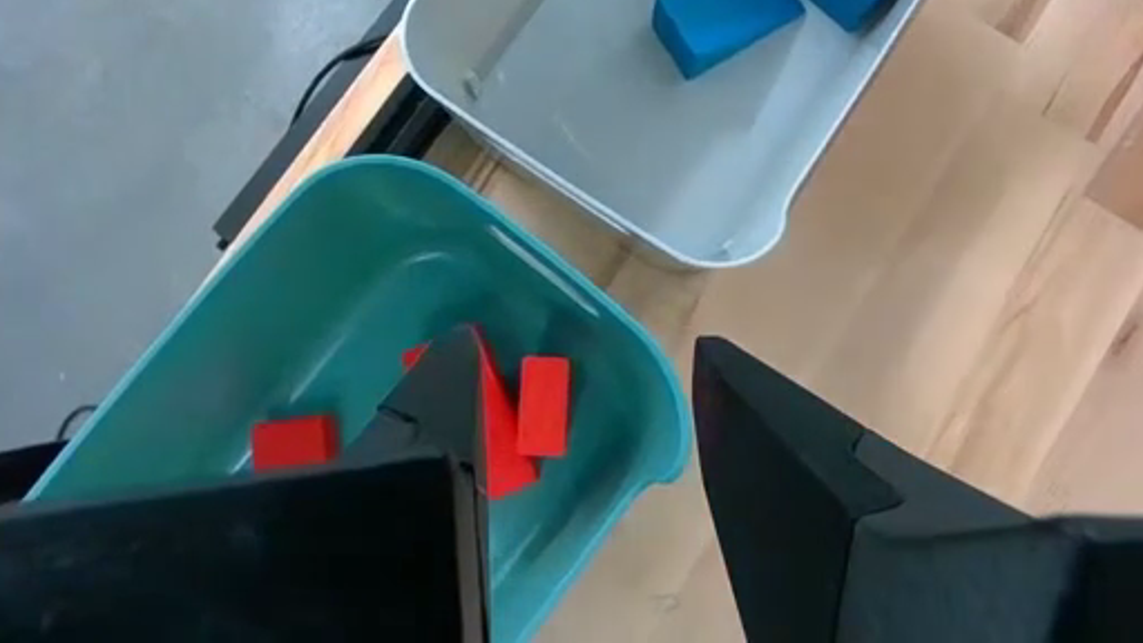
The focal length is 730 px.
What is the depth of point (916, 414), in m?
0.282
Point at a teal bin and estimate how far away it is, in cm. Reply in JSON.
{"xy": [385, 260], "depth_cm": 28.8}
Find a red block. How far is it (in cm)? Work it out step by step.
Location: (291, 443)
Endpoints: (250, 448), (337, 437)
Size in the image = √((337 - 250)² + (448 - 437)²) = 88 px
True size ≈ 3.2 cm
Distance from the camera = focal length · true size / size in the image = 730 · 3.2 / 88 = 26.5 cm
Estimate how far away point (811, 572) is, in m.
0.068
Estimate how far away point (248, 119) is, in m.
1.191
